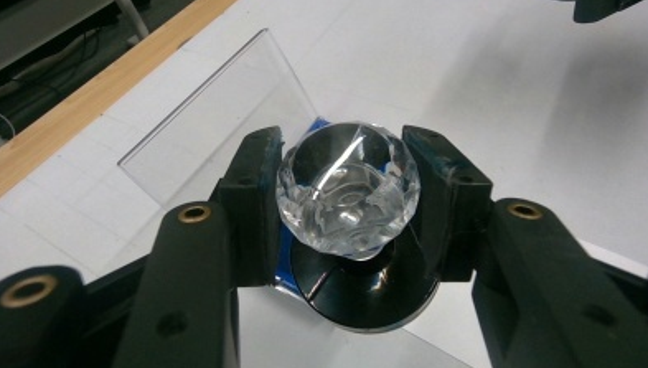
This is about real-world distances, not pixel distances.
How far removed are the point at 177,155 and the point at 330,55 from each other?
0.219m

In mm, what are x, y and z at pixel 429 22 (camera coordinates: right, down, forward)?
(115, -177, 388)

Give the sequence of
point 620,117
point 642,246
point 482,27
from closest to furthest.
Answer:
point 642,246
point 620,117
point 482,27

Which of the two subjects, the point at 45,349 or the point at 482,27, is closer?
the point at 45,349

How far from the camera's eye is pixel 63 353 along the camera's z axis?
2.17 inches

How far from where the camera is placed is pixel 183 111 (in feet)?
0.706

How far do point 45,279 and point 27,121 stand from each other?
70.90 inches

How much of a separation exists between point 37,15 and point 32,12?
0.65 inches

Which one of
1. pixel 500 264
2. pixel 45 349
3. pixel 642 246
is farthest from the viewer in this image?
pixel 642 246

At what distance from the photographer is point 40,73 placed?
1613mm

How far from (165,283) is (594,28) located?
446mm

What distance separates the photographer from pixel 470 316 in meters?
0.212

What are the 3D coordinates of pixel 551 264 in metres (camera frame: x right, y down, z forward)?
(0.039, 0.014, 0.062)

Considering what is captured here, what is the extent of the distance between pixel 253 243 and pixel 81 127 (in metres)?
0.395

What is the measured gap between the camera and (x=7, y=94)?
5.042 feet

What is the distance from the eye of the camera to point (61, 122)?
394 mm

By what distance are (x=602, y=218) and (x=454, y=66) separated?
18.1cm

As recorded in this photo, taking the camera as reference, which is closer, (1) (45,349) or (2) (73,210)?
(1) (45,349)

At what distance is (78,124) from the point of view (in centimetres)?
38.7

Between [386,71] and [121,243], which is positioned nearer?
[121,243]

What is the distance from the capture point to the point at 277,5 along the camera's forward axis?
17.56 inches

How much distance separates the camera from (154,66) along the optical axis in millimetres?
421

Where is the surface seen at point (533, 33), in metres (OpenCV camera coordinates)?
(0.211, -0.151, 0.356)
